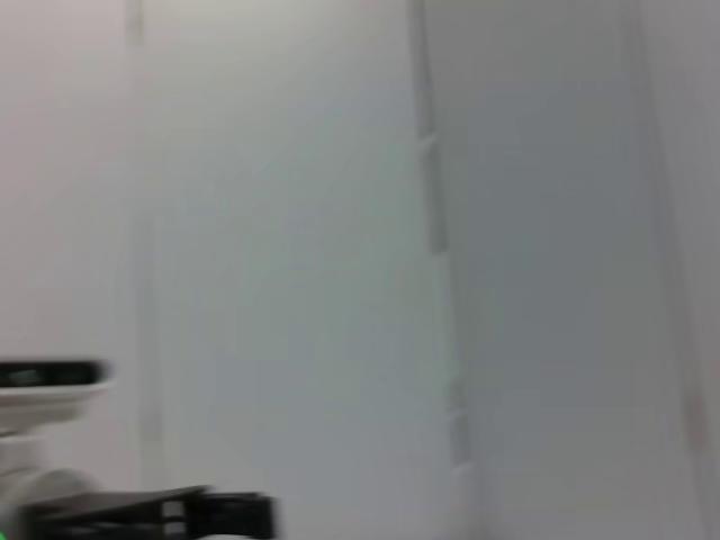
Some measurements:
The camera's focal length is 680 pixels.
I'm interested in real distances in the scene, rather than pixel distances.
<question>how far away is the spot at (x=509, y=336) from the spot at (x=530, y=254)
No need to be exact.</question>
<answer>Roughly 112 millimeters.</answer>
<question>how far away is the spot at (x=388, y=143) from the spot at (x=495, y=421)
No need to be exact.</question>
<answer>Roughly 428 millimeters.</answer>
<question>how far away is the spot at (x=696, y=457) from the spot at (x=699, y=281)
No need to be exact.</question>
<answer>Roughly 155 millimeters.</answer>
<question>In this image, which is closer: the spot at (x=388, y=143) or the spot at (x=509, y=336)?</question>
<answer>It's the spot at (x=509, y=336).</answer>
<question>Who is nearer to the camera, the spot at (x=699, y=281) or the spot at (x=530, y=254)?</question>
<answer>It looks like the spot at (x=699, y=281) is nearer.</answer>
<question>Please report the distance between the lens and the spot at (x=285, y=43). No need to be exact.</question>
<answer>Looks like 950 millimeters.</answer>
